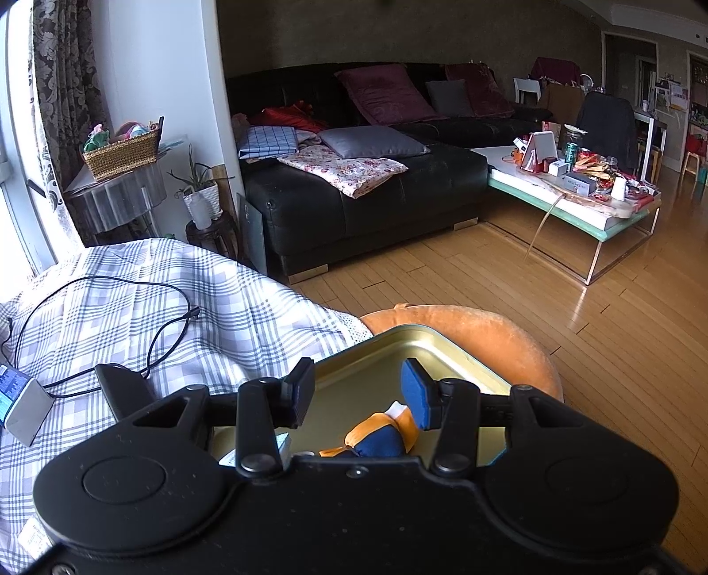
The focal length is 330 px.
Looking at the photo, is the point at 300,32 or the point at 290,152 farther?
the point at 300,32

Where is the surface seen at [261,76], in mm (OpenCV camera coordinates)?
(-676, -1508, 1936)

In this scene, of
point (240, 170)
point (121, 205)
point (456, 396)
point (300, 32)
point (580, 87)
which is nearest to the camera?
point (456, 396)

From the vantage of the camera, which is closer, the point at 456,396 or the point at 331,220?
the point at 456,396

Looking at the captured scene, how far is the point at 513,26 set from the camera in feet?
8.330

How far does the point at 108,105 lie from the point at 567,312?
1848mm

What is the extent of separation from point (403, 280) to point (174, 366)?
0.916 m

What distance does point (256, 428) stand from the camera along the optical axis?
6.8 cm

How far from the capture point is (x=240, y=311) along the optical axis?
54.5cm

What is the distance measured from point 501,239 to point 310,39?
2093 millimetres

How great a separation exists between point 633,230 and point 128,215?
242.9cm

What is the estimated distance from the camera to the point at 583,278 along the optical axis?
1103 millimetres

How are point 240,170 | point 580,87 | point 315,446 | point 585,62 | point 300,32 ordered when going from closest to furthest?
point 315,446, point 240,170, point 300,32, point 580,87, point 585,62

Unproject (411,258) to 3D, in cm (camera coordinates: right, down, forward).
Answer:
(21.9, -11.9, 130.8)

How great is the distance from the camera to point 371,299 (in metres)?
1.126

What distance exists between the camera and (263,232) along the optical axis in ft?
3.503

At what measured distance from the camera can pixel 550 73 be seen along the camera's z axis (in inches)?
109.66

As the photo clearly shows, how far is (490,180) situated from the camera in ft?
4.533

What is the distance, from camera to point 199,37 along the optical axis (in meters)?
0.854

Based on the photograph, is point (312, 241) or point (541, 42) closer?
point (312, 241)

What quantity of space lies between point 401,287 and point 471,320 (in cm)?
73.7

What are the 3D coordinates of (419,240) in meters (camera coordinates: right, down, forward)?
(0.273, -0.208, 1.413)

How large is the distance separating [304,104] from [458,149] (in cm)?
75.5
